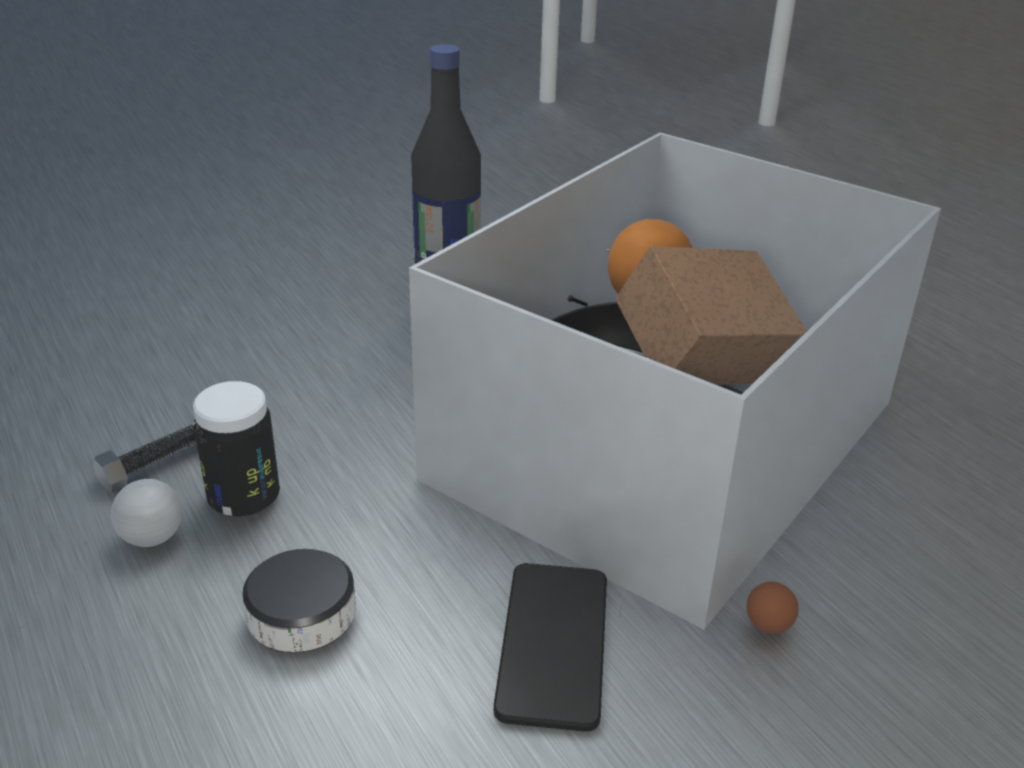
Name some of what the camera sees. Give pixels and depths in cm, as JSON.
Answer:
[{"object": "jar", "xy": [236, 448], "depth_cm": 88.7}, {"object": "can", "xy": [299, 600], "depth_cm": 80.4}]

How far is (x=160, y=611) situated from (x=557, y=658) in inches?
12.44

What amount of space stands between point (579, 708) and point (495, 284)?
0.388 m

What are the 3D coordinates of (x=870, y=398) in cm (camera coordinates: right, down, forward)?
(34.7, 1.4, 102.5)

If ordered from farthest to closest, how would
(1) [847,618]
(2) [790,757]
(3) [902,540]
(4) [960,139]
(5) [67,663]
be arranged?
1. (4) [960,139]
2. (3) [902,540]
3. (1) [847,618]
4. (5) [67,663]
5. (2) [790,757]

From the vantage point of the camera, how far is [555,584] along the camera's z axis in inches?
33.91

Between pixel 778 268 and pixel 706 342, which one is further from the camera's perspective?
pixel 778 268

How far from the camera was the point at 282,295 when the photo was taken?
4.148ft

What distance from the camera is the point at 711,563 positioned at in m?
0.798

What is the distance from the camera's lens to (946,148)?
5.621ft

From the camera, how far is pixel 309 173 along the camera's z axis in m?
1.571

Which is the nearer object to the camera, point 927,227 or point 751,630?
point 751,630

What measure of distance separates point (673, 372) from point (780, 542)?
263mm

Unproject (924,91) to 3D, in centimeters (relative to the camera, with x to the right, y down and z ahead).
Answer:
(75.9, -53.8, 195.1)

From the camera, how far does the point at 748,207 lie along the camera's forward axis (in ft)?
3.602

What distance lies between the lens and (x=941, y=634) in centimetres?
83.6

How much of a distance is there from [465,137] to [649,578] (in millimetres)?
524

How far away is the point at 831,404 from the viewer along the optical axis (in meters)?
0.910
